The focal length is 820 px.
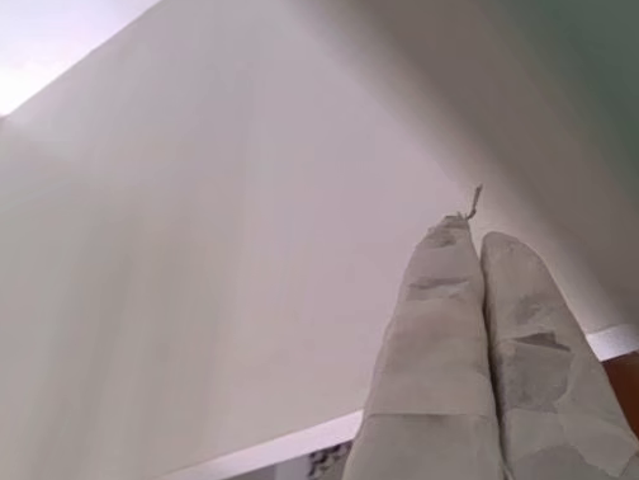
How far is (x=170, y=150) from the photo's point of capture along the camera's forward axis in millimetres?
549

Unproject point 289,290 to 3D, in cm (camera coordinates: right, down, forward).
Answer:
(-1.3, 2.4, 38.3)

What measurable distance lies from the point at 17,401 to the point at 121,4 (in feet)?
1.18

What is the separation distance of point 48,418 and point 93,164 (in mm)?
218

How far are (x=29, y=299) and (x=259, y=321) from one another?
10.01 inches

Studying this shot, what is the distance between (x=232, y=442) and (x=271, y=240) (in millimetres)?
108

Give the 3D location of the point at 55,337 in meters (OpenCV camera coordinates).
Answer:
(-0.162, 0.061, 0.520)

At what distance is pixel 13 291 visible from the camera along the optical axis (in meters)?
0.60

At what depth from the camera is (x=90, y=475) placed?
413 millimetres

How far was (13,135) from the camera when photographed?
0.78 meters

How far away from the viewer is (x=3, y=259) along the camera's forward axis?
0.64 meters

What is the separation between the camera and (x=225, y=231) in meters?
0.45

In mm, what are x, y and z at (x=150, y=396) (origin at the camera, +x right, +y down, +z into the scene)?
(-84, 79, 415)

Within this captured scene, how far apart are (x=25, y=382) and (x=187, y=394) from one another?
0.542 feet

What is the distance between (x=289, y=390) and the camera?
1.132 feet

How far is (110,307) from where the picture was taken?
1.614 ft

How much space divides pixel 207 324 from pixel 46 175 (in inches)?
12.48

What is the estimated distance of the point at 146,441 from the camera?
0.40m
